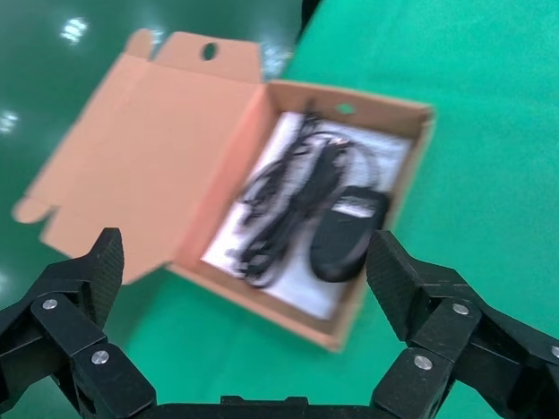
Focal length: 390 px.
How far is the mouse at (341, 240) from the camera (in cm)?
37.5
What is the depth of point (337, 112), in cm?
42.7
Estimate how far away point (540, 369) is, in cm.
8.9
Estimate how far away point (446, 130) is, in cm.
38.6
